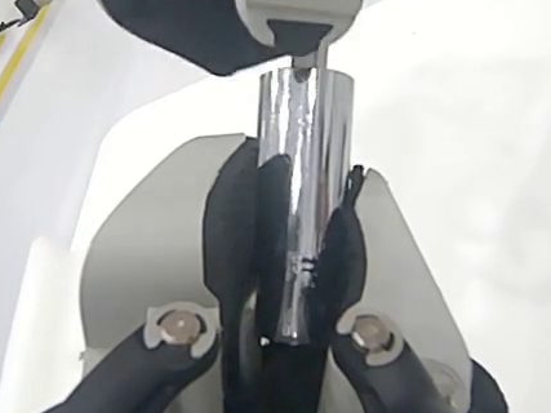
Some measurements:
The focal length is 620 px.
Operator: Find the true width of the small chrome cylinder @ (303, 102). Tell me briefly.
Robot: The small chrome cylinder @ (303, 102): about 0.6 inches.
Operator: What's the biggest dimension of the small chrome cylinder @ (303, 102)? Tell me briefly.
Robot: close to 2.0 inches
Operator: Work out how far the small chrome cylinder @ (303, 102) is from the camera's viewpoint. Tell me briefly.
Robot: Roughly 4.6 inches from the viewpoint.
